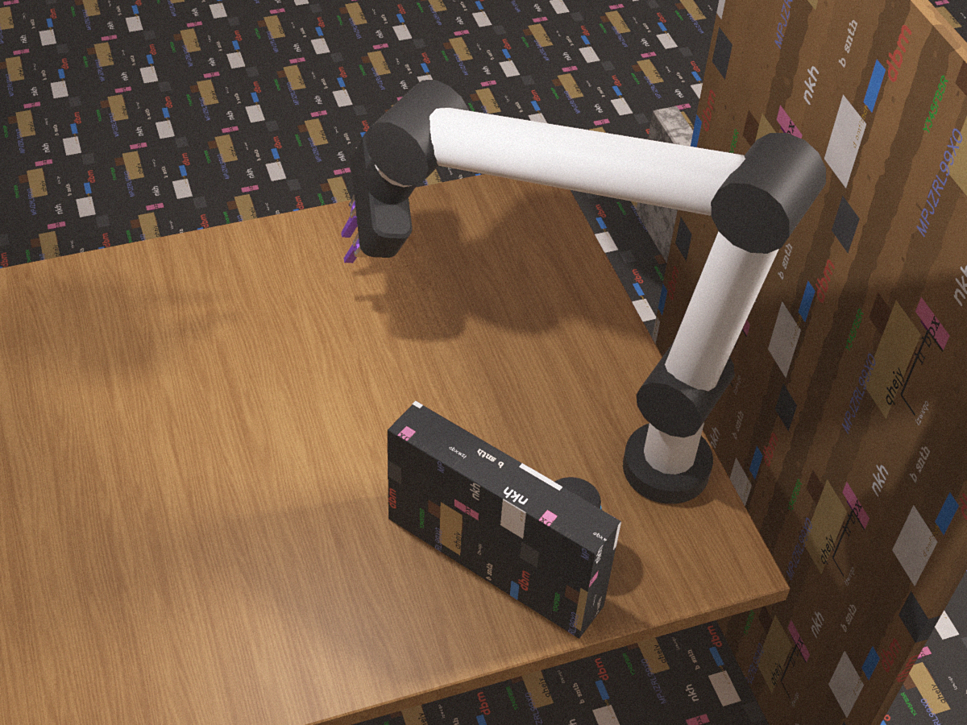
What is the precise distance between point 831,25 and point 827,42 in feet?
0.083

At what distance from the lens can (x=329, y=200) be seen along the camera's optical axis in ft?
10.958

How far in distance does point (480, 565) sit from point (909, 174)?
0.697 m

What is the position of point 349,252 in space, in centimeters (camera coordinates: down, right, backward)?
(-14.3, -17.5, -183.0)

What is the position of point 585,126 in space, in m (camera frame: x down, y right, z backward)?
(-0.598, 0.259, -3.558)

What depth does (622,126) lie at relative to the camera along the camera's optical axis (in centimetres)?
356.4

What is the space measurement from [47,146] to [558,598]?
2299mm

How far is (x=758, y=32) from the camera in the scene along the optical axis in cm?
197.2

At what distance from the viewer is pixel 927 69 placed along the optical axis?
5.277ft

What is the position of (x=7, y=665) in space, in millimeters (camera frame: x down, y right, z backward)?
(341, -536, -1579)

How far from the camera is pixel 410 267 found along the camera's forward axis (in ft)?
6.618

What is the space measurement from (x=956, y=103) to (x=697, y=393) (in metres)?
0.434

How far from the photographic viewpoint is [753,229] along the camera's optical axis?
139.0 centimetres

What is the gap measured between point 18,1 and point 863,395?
109.89 inches

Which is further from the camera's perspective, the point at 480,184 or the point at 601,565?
the point at 480,184

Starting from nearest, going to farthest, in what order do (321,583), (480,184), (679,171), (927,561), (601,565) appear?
(679,171), (601,565), (321,583), (927,561), (480,184)

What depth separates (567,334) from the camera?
6.378ft

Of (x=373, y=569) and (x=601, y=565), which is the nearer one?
(x=601, y=565)

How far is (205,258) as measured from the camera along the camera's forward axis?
2010 millimetres

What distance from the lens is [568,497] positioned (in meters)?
1.543

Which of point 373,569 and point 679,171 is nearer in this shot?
point 679,171

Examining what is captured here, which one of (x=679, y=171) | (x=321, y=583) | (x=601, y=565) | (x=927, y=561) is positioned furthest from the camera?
(x=927, y=561)

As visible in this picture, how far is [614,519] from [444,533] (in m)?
0.237
